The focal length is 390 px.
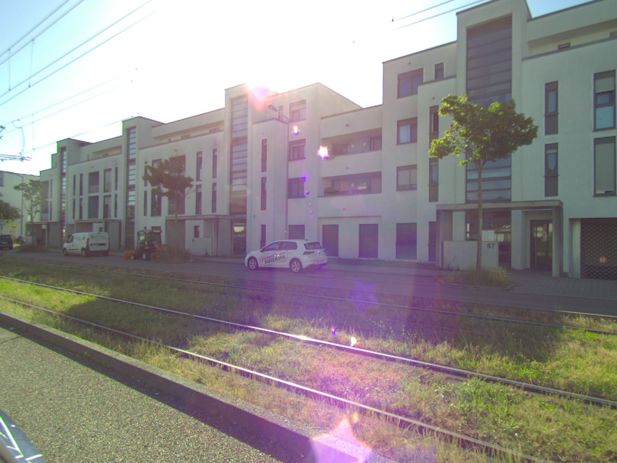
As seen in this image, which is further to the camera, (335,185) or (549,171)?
(335,185)

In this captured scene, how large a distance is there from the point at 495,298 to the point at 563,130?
12.3 m

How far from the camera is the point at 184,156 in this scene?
34.8 meters

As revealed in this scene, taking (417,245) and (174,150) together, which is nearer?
(417,245)

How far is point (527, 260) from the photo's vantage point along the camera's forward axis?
19.5 meters

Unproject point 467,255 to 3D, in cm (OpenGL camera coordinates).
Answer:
(690, -101, -1689)

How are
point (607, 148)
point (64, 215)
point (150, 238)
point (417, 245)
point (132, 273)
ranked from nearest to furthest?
1. point (132, 273)
2. point (607, 148)
3. point (417, 245)
4. point (150, 238)
5. point (64, 215)

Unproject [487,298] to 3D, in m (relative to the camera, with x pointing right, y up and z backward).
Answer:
(4.40, -1.59, -9.59)

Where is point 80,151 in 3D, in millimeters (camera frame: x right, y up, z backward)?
(-28645, 9838, -49211)

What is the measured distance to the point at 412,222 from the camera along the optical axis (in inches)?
928

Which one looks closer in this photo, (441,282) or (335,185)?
(441,282)

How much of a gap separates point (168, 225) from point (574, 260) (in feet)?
87.7

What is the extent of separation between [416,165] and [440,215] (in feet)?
12.8

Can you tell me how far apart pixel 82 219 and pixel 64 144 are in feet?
34.5

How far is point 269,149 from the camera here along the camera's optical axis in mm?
28811

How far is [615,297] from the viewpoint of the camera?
10313 millimetres

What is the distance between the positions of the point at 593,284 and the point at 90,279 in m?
16.0

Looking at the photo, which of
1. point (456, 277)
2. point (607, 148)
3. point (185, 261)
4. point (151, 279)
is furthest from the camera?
point (185, 261)

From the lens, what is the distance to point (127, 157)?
40808 mm

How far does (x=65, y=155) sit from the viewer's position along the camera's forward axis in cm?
5030

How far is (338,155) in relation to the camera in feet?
89.4

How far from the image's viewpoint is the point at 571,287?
11825 mm

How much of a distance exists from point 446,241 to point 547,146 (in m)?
6.50
